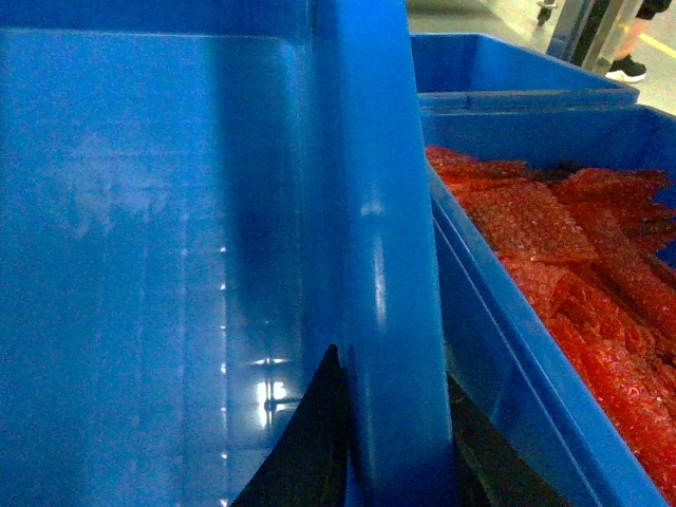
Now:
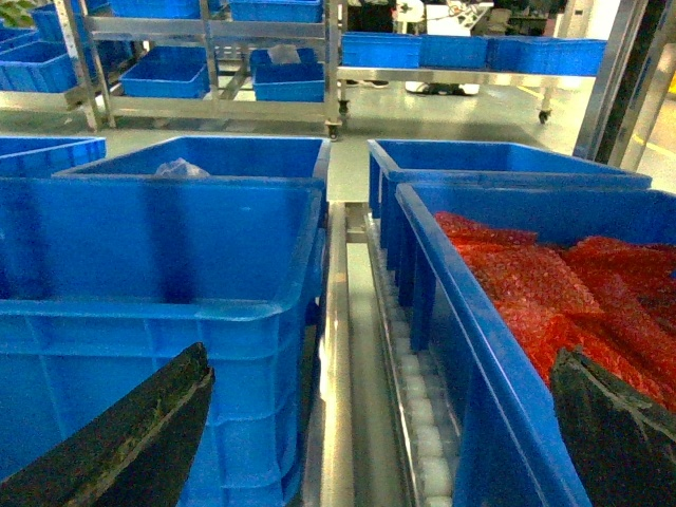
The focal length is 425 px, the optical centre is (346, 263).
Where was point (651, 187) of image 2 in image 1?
[637, 102]
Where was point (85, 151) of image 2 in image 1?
out of view
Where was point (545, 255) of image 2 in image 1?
[537, 190]
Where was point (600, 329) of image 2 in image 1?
[593, 271]
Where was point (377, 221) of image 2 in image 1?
hidden
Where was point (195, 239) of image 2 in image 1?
hidden
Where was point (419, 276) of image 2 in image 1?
hidden
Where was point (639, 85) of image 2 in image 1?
out of view
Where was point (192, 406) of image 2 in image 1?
on the gripper
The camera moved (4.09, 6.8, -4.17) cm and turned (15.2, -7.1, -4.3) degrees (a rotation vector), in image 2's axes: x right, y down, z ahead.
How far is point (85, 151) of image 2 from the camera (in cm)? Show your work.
In image 1: out of view, so can't triangulate
Estimated depth ≈ 89.7 cm
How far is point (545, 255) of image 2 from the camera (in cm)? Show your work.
In image 1: (537, 190)
Lens distortion: small
Without the rotation = (537, 190) rotated by (-15.2, 7.1, 4.3) degrees = (604, 320)
Disparity in y = 320 − 255 = 65 px
Pixels from centre = 320 − 263 = 57 px
Depth = (focal length × move down − pixels from centre × move ahead) ÷ disparity = (425 × 6.8 − 57 × (-4.17)) ÷ 65 = (2890 − (-237.69)) ÷ 65 = 3127.69 ÷ 65 = 48.1 cm
